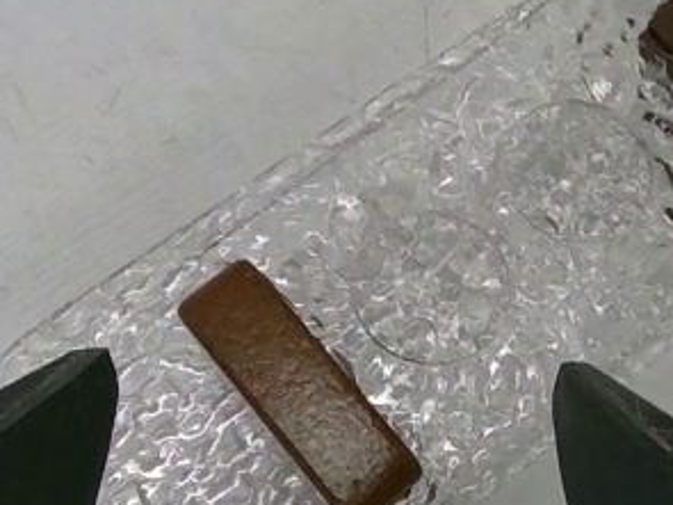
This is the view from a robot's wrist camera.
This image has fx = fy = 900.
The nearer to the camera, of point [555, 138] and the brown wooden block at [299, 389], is the brown wooden block at [299, 389].
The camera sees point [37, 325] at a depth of 265 millimeters.
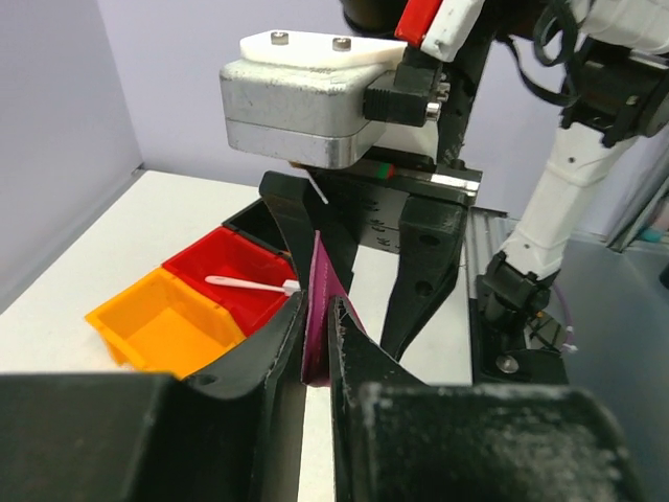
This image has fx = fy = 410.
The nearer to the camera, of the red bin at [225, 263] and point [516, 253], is point [516, 253].
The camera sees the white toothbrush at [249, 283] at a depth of 636 millimeters.
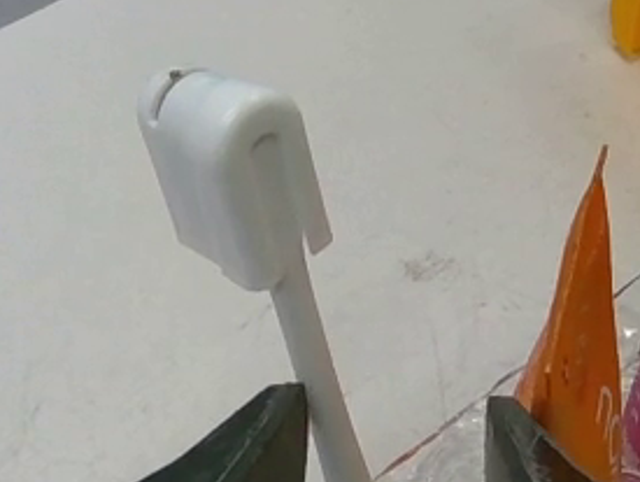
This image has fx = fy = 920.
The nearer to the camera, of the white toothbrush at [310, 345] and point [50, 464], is the white toothbrush at [310, 345].
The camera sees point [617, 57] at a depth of 412 millimeters.
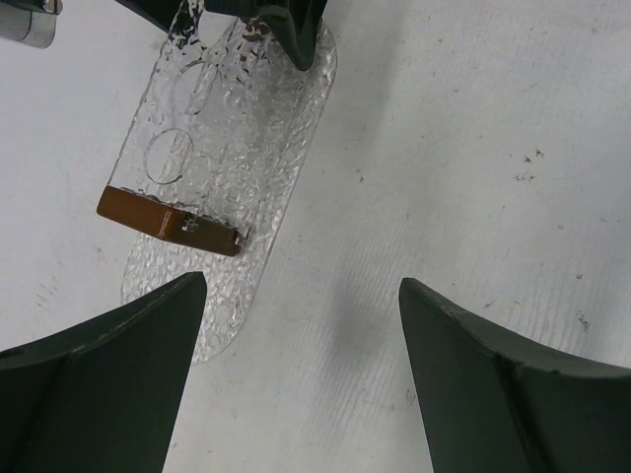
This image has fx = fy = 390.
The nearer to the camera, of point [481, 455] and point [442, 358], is point [481, 455].
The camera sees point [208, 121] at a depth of 232 millimeters.
